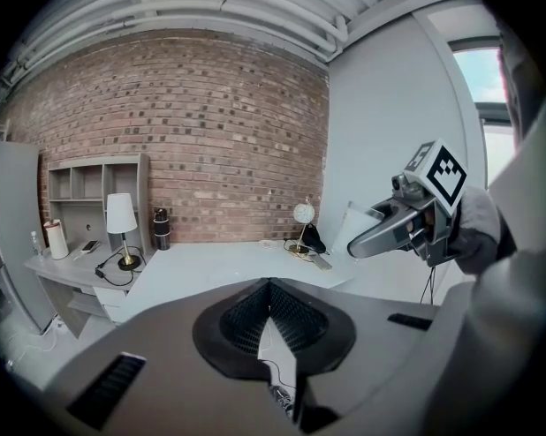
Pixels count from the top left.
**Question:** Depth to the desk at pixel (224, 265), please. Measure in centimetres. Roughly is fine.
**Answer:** The estimated depth of the desk at pixel (224, 265) from the camera is 67 cm.

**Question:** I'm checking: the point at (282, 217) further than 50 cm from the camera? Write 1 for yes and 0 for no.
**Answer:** 1

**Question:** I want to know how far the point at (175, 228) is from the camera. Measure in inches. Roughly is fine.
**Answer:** The depth of the point at (175, 228) is 30 in.

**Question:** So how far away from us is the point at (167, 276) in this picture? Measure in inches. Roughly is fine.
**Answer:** The point at (167, 276) has a depth from the camera of 19 in.

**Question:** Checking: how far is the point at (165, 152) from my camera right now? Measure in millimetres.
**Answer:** The depth of the point at (165, 152) is 638 mm.

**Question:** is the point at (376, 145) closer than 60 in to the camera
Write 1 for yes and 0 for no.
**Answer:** 1

